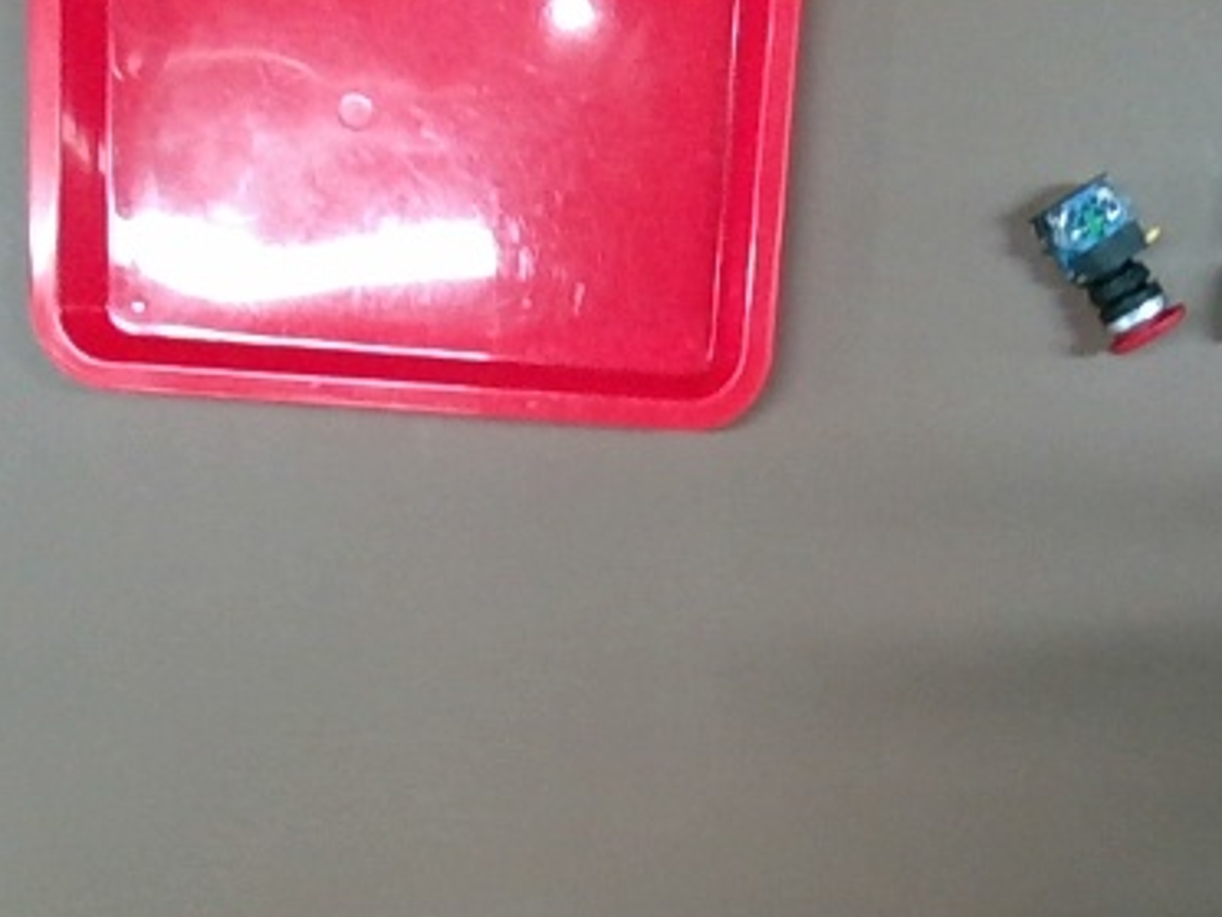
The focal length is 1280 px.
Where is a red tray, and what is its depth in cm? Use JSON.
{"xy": [408, 90], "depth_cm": 58.0}
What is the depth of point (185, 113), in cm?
58.0
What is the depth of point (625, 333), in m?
0.60
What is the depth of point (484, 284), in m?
0.59
